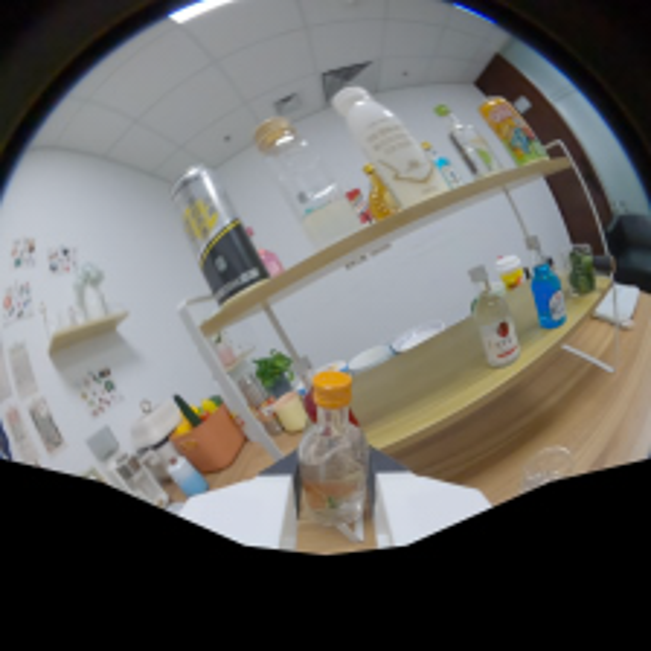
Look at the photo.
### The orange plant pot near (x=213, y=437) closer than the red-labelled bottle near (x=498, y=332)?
no

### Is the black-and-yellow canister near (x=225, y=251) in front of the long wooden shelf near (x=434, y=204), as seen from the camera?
no

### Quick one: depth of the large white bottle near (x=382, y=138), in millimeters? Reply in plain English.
The distance from the camera to the large white bottle near (x=382, y=138) is 168 millimeters.

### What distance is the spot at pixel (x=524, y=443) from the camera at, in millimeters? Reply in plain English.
The camera is separated from the spot at pixel (x=524, y=443) by 240 millimeters.

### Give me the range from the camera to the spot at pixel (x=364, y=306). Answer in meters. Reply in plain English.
Along the camera's viewing axis, the spot at pixel (x=364, y=306) is 2.047 meters out.

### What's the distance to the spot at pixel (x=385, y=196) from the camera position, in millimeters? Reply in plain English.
From where the picture was taken, the spot at pixel (x=385, y=196) is about 284 millimeters away.

